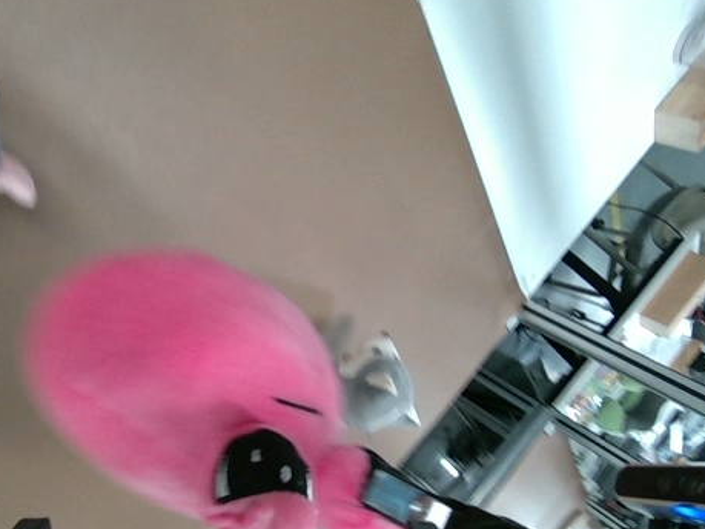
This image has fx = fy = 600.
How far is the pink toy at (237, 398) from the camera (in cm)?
36.1
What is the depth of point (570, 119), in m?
1.006
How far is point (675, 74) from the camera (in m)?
1.159
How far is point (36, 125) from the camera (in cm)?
49.7
